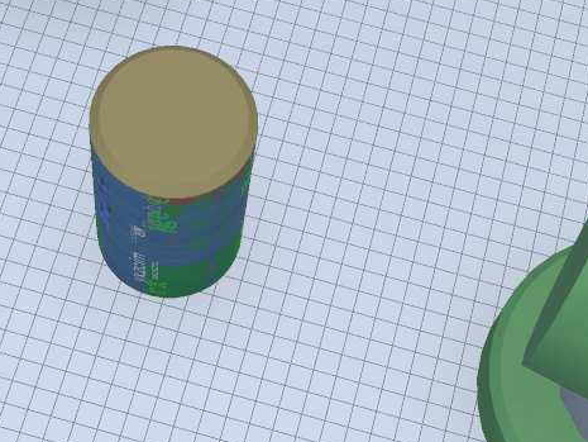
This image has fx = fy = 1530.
Q1. Which is at less depth: the can at 171,169 or the spot at 586,10?
A1. the can at 171,169

Q2. Could you estimate how far the spot at 127,137 is from the camera?
A2. about 587 mm

Q3. Say whether the spot at 569,142 is located less than 1000 mm from the camera that shot this. Write 1 for yes and 0 for no.
A3. 1

Q4. closest to cam between the spot at 259,75 and the spot at 248,94?
A4. the spot at 248,94

Q5. At what distance from the camera does the spot at 221,260 appear?
A5. about 671 mm

